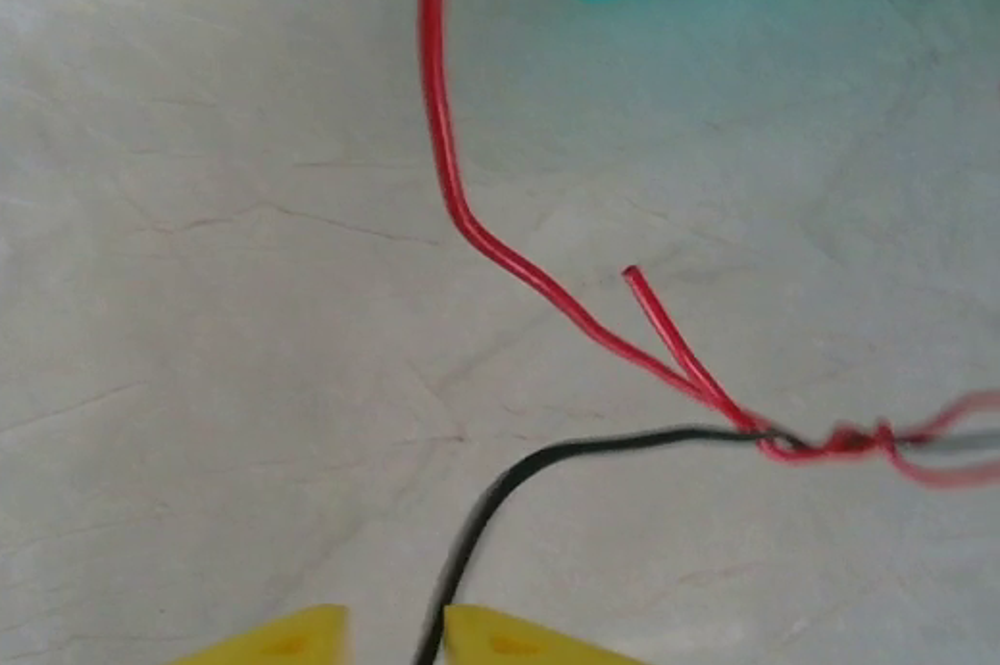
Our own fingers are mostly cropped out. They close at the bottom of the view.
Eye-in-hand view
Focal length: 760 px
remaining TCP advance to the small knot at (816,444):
6.5 inches
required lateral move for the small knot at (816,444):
right
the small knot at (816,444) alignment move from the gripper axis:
right 6.1 inches, then down 3.0 inches
